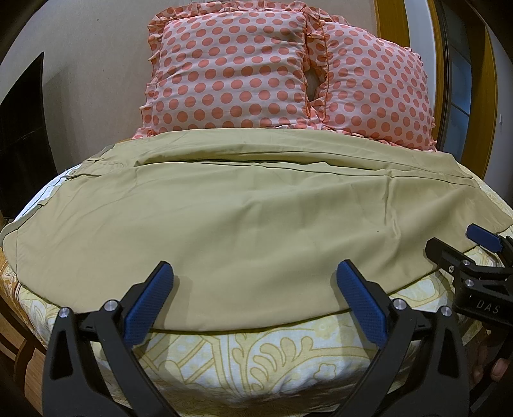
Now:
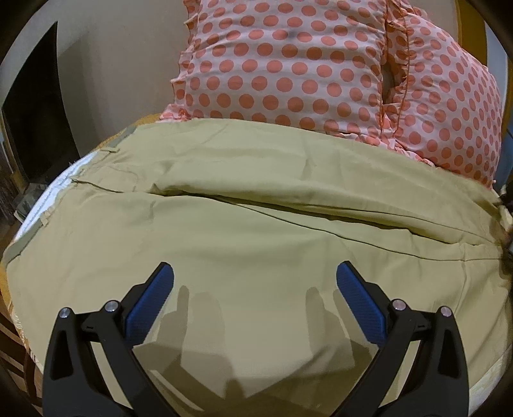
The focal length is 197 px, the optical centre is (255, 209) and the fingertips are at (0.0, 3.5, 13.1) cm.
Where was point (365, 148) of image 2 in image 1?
[294, 131]
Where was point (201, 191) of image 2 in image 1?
[171, 158]
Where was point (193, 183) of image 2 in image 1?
[164, 154]
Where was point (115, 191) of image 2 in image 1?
[106, 173]
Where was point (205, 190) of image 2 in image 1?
[173, 157]
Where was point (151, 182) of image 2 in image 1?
[134, 161]
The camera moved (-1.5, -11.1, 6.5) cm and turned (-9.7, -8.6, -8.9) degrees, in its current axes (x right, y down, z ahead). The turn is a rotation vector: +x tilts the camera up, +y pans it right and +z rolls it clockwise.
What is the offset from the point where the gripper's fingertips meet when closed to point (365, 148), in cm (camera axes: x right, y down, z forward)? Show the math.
Match in image 1: (294, 131)
Lens distortion: noticeable, but triangulation still works here
With the camera's turn undone = (294, 131) rotated by (9.7, 8.6, 8.9) degrees = (347, 95)
Parallax in y = 95 - 148 = -53 px
Pixels from centre = 95 - 209 = -114 px
Depth = (focal length × move down - pixels from centre × move ahead) / parallax = (197 × (-11.1) - (-114) × 6.5) / (-53) = (-2186.7 - (-741)) / (-53) = -1445.7 / (-53) = 27.3 cm
Right of the camera ≈ 17.7 cm
Down from the camera ≈ -9.9 cm
From the fingertips = (right, down, depth) - fingertips = (17.7, -9.9, 27.3) - (0.0, 3.5, 13.1) = (17.7, -13.4, 14.2) cm
Between the fingers? no
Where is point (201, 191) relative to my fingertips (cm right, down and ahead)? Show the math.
Match in image 1: (171, 158)
Lens distortion: too large to triangulate
Depth ≈ 18.1 cm
Right of the camera ≈ -5.1 cm
Down from the camera ≈ -1.8 cm
From the fingertips = (right, down, depth) - fingertips = (-5.1, -1.8, 18.1) - (0.0, 3.5, 13.1) = (-5.1, -5.3, 5.0) cm
Between the fingers? no
